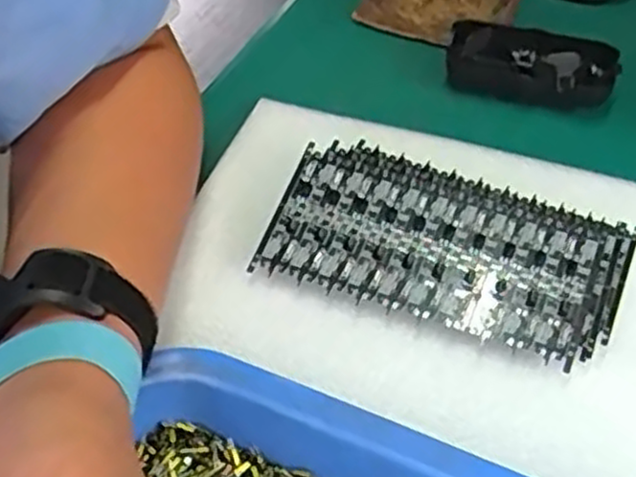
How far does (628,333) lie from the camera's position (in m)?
0.362

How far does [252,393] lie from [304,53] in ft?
1.147

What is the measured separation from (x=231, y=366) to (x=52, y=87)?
0.159 m

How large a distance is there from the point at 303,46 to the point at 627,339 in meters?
0.352

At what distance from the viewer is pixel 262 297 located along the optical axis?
0.389 metres

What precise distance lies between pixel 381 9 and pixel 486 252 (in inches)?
9.94

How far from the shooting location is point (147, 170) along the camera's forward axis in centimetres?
37.8

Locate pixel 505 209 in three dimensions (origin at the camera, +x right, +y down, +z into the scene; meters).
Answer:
(0.099, -0.015, 0.390)

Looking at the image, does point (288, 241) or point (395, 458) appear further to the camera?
point (288, 241)

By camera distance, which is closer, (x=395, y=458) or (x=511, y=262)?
(x=395, y=458)

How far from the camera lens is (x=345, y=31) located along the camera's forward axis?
0.568 meters

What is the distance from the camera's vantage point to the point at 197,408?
1.101 ft

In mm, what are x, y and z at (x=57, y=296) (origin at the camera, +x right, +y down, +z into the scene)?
(-94, 22, 288)

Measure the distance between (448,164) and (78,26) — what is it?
0.202 meters

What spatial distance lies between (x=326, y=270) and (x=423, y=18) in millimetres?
239

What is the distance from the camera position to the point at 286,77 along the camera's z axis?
621mm

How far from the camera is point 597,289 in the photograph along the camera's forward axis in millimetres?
363

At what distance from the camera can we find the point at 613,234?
38.0 cm

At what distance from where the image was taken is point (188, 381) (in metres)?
0.331

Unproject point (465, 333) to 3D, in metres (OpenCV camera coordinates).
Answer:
(0.072, 0.046, 0.356)
